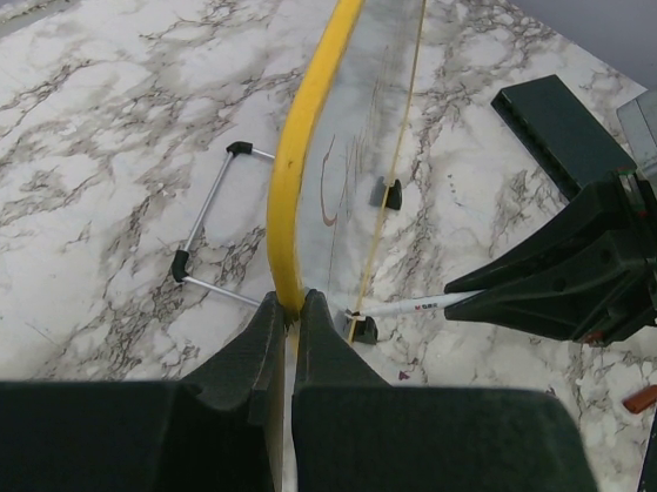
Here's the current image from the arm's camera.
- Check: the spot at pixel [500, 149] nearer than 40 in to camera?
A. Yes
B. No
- A. Yes
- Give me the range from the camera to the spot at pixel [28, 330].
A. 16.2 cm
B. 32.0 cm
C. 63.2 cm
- B. 32.0 cm
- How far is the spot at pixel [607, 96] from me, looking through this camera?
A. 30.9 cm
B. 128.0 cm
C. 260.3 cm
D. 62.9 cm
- D. 62.9 cm
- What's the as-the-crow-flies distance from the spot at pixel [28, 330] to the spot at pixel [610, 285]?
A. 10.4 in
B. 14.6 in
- B. 14.6 in
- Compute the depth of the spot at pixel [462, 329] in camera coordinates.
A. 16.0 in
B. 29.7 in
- A. 16.0 in
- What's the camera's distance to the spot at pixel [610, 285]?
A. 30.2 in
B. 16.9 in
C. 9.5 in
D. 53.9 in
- C. 9.5 in
